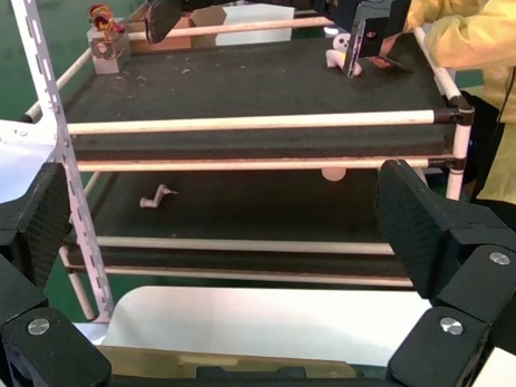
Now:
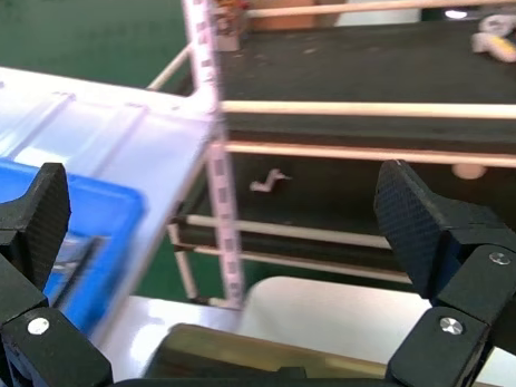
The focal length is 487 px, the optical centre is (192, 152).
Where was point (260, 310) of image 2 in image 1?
[124, 320]
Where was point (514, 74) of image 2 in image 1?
[356, 85]
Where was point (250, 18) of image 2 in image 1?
[130, 41]
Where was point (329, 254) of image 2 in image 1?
[213, 261]
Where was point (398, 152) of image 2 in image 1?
[260, 161]
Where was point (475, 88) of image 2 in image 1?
[325, 100]
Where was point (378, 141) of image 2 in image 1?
[242, 152]
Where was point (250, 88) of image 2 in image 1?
[128, 109]
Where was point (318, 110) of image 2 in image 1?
[187, 127]
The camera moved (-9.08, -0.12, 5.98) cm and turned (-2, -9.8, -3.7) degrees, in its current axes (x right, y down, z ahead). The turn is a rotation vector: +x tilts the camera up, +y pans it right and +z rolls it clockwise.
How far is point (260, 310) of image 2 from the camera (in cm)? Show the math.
In image 1: (124, 320)
Lens distortion: small
Without the rotation = (124, 320) rotated by (2, 9.8, 3.7) degrees = (198, 298)
Parallax in x = 198 − 260 = -62 px
Pixels from centre = 198 − 192 = 6 px
Depth = (focal length × move right − pixels from centre × move ahead) / parallax = (487 × (-9.08) − 6 × 5.98) / (-62) = (-4421.96 − 35.88) / (-62) = -4457.84 / (-62) = 71.9 cm
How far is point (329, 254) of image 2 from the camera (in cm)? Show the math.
In image 1: (213, 261)
Lens distortion: small
Without the rotation = (213, 261) rotated by (2, 9.8, 3.7) degrees = (291, 249)
Parallax in x = 291 − 329 = -38 px
Pixels from centre = 291 − 192 = 99 px
Depth = (focal length × move right − pixels from centre × move ahead) / parallax = (487 × (-9.08) − 99 × 5.98) / (-38) = (-4421.96 − 592.02) / (-38) = -5013.98 / (-38) = 131.9 cm
